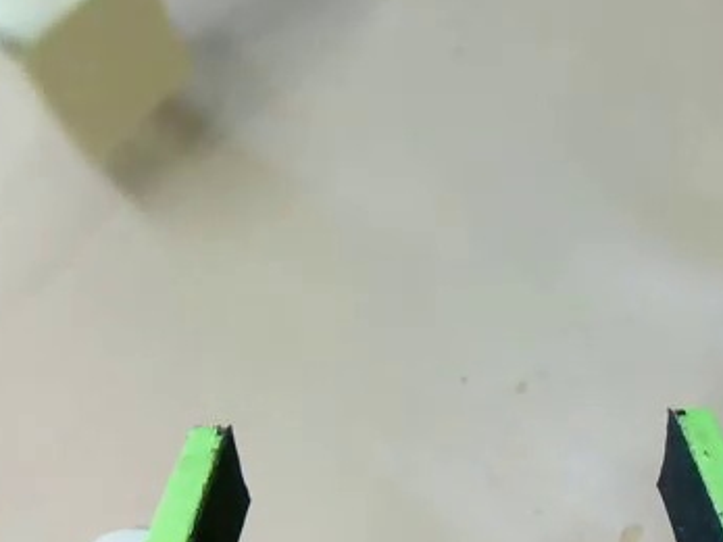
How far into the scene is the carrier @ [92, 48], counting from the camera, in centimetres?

It's 36.7 cm away.

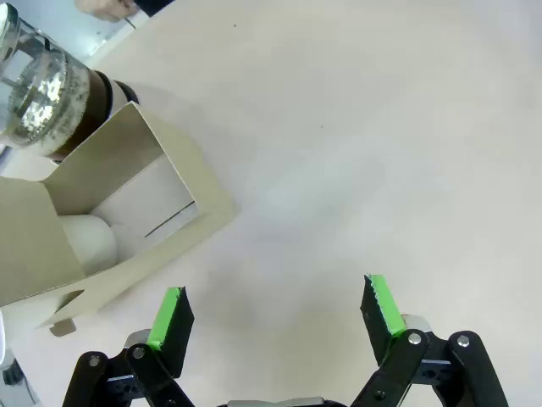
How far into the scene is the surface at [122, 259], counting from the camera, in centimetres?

It's 26.1 cm away.

